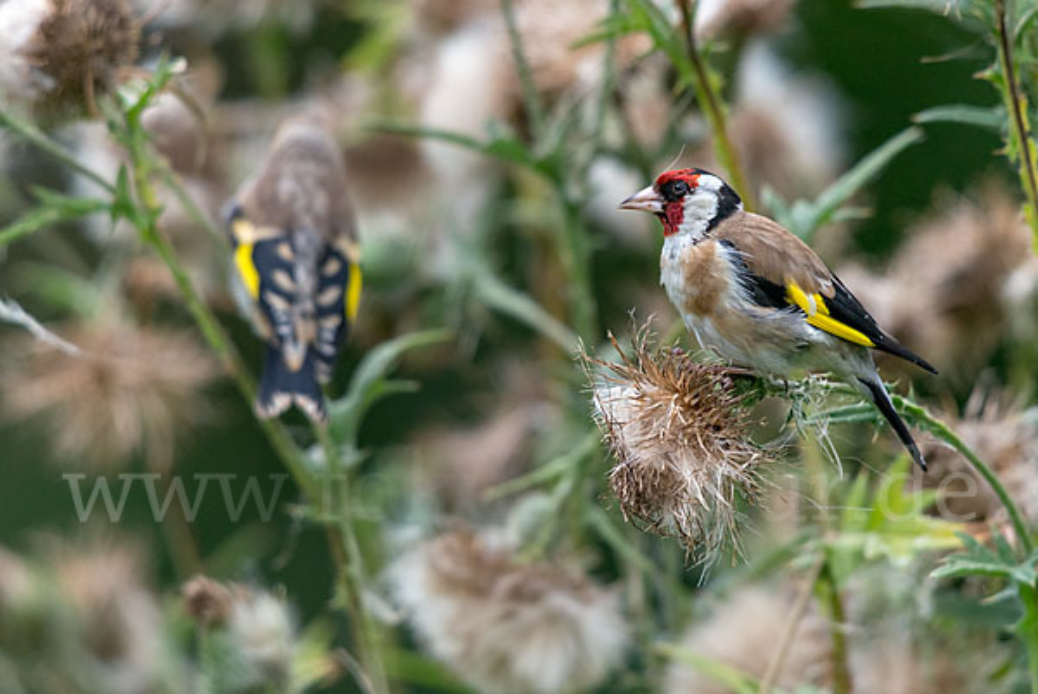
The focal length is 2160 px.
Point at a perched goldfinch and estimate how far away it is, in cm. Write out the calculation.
Location: (762, 293)
Edges: (644, 189), (924, 462)
Apparent size = sqrt((924 - 644)^2 + (462 - 189)^2) = 391 px
Real size ≈ 11.7 cm
Depth = focal length * real size / apparent size = 2160 * 11.7 / 391 = 64.6 cm
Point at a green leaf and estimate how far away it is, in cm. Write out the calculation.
Location: (488, 146)
Edges: (372, 125), (551, 161)
Apparent size = sqrt((551 - 372)^2 + (161 - 125)^2) = 183 px
Real size ≈ 6.3 cm
Depth = focal length * real size / apparent size = 2160 * 6.3 / 183 = 74.4 cm
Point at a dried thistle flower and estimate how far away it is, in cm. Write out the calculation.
Location: (675, 443)
Edges: (615, 340), (724, 544)
Apparent size = sqrt((724 - 615)^2 + (544 - 340)^2) = 231 px
Real size ≈ 6.6 cm
Depth = focal length * real size / apparent size = 2160 * 6.6 / 231 = 61.7 cm
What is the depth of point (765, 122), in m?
1.006
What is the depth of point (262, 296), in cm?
86.3
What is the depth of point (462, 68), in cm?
95.0
